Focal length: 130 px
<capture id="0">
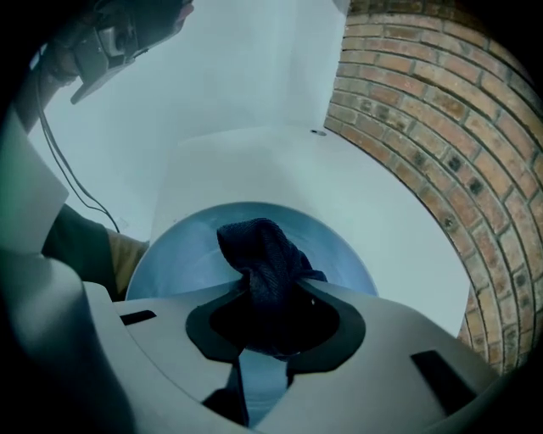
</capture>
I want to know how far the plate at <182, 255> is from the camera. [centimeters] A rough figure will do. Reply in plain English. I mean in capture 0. It's roughly 12 cm from the lens.
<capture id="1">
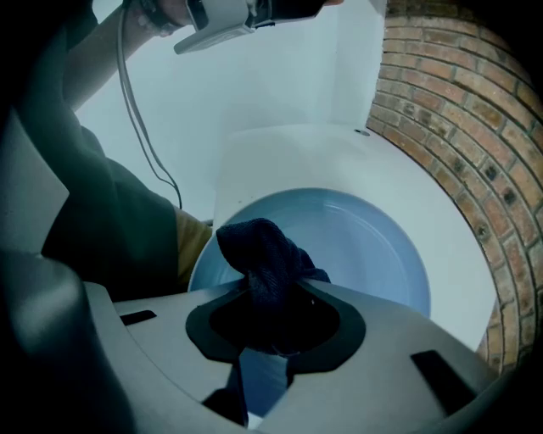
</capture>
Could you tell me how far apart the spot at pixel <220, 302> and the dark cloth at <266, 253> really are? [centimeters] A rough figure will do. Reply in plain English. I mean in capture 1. They're about 5 cm apart.
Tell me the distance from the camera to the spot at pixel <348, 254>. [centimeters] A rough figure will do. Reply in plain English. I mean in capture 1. About 14 cm.
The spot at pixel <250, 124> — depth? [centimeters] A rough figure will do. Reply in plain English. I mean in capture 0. Roughly 42 cm from the viewpoint.
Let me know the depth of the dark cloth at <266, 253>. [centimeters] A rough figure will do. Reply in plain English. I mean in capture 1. The dark cloth at <266, 253> sits about 9 cm away.
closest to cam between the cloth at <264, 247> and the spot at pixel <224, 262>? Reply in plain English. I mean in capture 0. The cloth at <264, 247> is in front.
